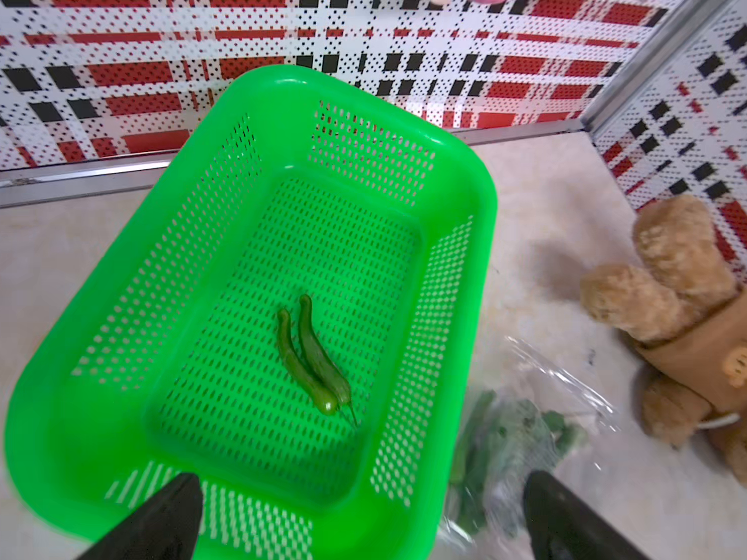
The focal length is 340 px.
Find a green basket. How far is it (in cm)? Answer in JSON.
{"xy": [319, 195], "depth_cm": 39.0}
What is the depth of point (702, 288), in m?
0.357
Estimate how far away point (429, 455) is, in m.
0.231
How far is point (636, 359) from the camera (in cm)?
40.9
